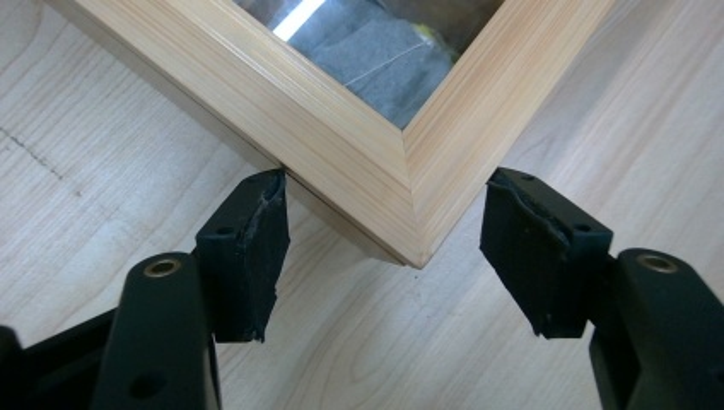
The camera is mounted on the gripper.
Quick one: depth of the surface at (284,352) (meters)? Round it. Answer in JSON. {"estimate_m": 0.16}
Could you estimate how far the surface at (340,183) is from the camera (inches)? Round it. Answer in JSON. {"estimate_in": 4}
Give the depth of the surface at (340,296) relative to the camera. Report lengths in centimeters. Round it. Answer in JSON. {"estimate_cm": 17}
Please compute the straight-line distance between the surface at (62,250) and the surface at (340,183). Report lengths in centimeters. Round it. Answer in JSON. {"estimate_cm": 14}
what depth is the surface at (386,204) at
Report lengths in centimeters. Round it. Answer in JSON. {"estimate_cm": 10}
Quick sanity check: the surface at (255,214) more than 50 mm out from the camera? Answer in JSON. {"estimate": true}
